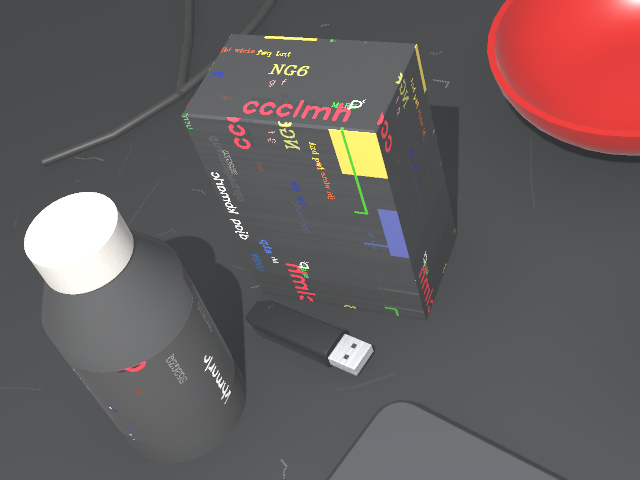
As the crow flies, the box seen at (328,169) to the surface at (21,135) is 24.3 centimeters.
The range from the camera to the USB stick seen at (308,336) is 37.1 centimeters.
The box seen at (328,169) lies at roughly 32.4 centimeters from the camera.
